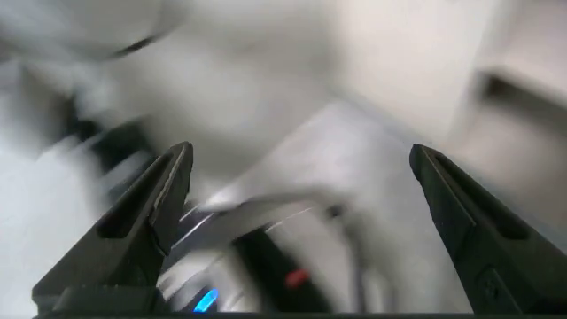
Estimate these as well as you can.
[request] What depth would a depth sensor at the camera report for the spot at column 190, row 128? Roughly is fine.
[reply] 0.78 m
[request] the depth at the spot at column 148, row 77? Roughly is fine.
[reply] 0.64 m
